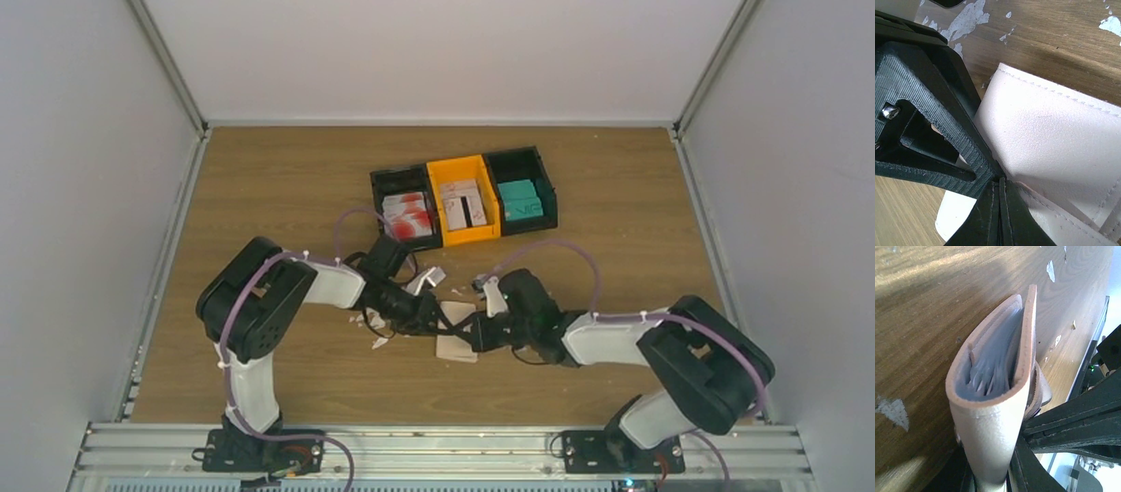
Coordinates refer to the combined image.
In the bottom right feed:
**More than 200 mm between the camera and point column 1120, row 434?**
No

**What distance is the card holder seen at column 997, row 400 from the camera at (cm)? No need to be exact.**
4 cm

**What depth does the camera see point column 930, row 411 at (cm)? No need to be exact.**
7 cm

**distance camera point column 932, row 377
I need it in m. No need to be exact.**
0.07 m

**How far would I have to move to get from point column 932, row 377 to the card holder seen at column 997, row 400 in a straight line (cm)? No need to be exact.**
3 cm

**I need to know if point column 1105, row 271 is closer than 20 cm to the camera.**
No

